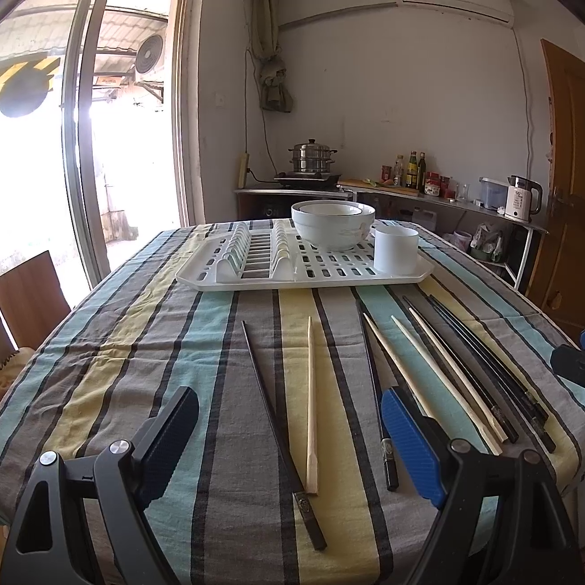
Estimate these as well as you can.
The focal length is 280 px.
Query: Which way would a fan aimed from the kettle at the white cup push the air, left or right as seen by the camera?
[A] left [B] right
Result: [A]
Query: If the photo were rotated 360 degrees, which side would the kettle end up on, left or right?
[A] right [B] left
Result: [A]
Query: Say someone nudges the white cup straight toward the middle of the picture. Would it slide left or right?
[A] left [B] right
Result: [A]
